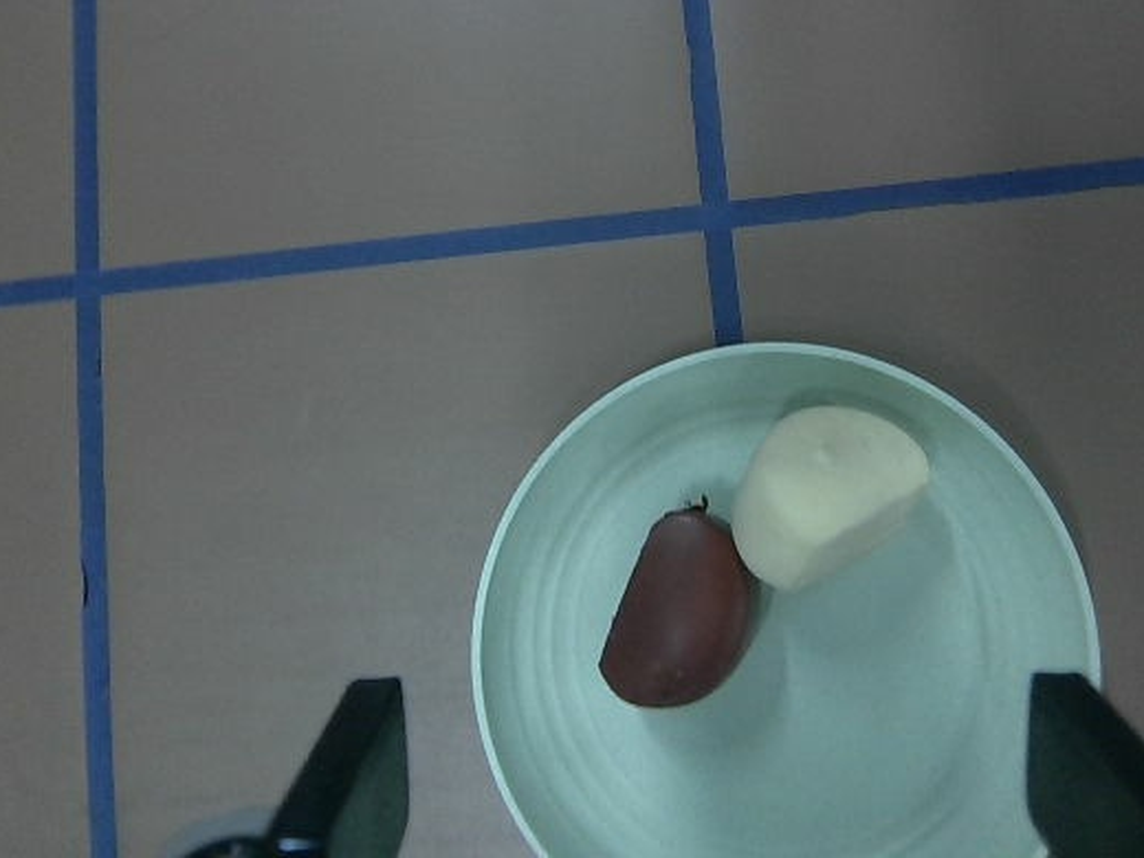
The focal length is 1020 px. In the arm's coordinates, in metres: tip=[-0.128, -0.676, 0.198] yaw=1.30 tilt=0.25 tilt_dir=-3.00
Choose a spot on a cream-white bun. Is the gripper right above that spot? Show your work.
Cream-white bun: at (832, 498)
Spot straight below the gripper: (723, 580)
Offset right in the image ≈ 0.033 m
Offset up in the image ≈ 0.026 m
Image right, in the arm's axes = (cos(yaw), sin(yaw)) = (cos(1.30), sin(1.30)) = (0.267, 0.964)
Image up, in the arm's axes = (-sin(yaw), cos(yaw)) = (-0.964, 0.267)
Move = offset right * image right + offset up * image up = 0.033 * (0.267, 0.964) + 0.026 * (-0.964, 0.267) = (-0.016, 0.039) m
Goal = tip + move = (-0.128, -0.676) + (-0.016, 0.039) = (-0.144, -0.637) m
Length of the move = sqrt((-0.016)^2 + 0.039^2) = 0.042 m
Lined up (within 0.02 m)? 0.042 >= 0.02, so no
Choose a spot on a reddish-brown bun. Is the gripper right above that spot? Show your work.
Reddish-brown bun: at (676, 606)
Spot straight below the gripper: (723, 580)
Offset right in the image ≈ -0.015 m
Offset up in the image ≈ -0.007 m
Image right, in the arm's axes = (cos(yaw), sin(yaw)) = (cos(1.30), sin(1.30)) = (0.267, 0.964)
Image up, in the arm's axes = (-sin(yaw), cos(yaw)) = (-0.964, 0.267)
Move = offset right * image right + offset up * image up = -0.015 * (0.267, 0.964) + (-0.007) * (-0.964, 0.267) = (0.003, -0.016) m
Goal = tip + move = (-0.128, -0.676) + (0.003, -0.016) = (-0.125, -0.692) m
Length of the move = sqrt(0.003^2 + (-0.016)^2) = 0.016 m
Lined up (within 0.02 m)? 0.016 < 0.02, so yes
